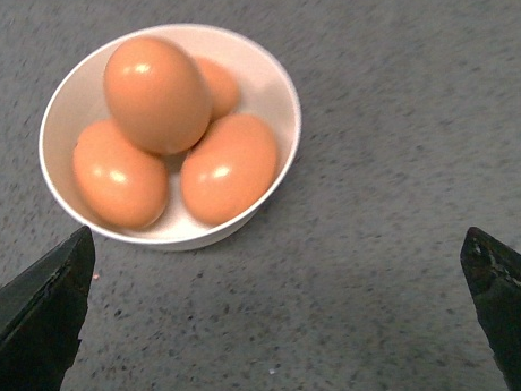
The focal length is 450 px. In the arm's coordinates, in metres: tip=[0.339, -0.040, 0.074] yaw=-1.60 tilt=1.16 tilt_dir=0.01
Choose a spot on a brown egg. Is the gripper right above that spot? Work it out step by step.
Brown egg: pixel (228, 171)
Spot straight below the gripper: (268, 350)
Error right in the picture ≈ -0.016 m
Error up in the picture ≈ 0.062 m
Picture right, in the arm's axes = (cos(yaw), sin(yaw)) = (cos(-1.60), sin(-1.60)) = (-0.029, -1.000)
Picture up, in the arm's axes = (-sin(yaw), cos(yaw)) = (1.000, -0.029)
Move = error right · picture right + error up · picture up = -0.016 · (-0.029, -1.000) + 0.062 · (1.000, -0.029) = (0.062, 0.014) m
Goal = tip + move = (0.339, -0.040) + (0.062, 0.014) = (0.401, -0.026) m
Length of the move = √(0.062² + 0.014²) = 0.064 m
Lined up (within 0.02 m)? 0.064 ≥ 0.02, so no
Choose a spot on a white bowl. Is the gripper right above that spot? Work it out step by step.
White bowl: pixel (77, 104)
Spot straight below the gripper: (268, 350)
Error right in the picture ≈ -0.091 m
Error up in the picture ≈ 0.104 m
Picture right, in the arm's axes = (cos(yaw), sin(yaw)) = (cos(-1.60), sin(-1.60)) = (-0.029, -1.000)
Picture up, in the arm's axes = (-sin(yaw), cos(yaw)) = (1.000, -0.029)
Move = error right · picture right + error up · picture up = -0.091 · (-0.029, -1.000) + 0.104 · (1.000, -0.029) = (0.107, 0.088) m
Goal = tip + move = (0.339, -0.040) + (0.107, 0.088) = (0.446, 0.048) m
Length of the move = √(0.107² + 0.088²) = 0.139 m
Lined up (within 0.02 m)? 0.139 ≥ 0.02, so no
